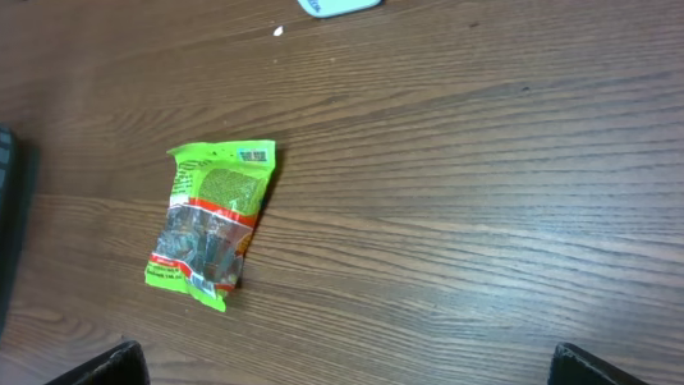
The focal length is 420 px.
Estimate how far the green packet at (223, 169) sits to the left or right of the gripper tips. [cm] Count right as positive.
-13
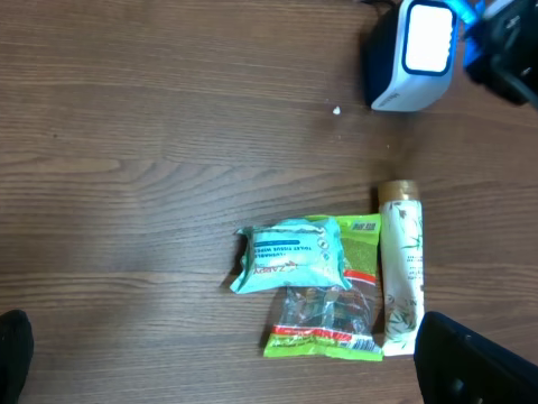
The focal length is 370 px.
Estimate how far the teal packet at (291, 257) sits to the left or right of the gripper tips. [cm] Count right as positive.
8
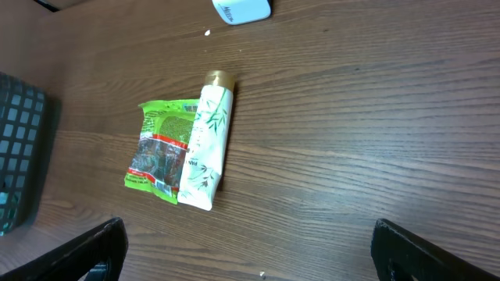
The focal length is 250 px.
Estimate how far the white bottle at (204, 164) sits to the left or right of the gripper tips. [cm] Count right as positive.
-6
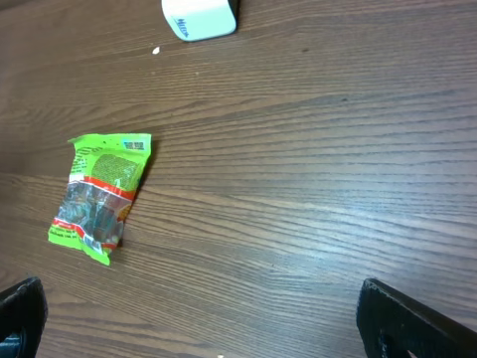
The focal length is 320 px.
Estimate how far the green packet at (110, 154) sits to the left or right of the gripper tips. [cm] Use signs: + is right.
-12
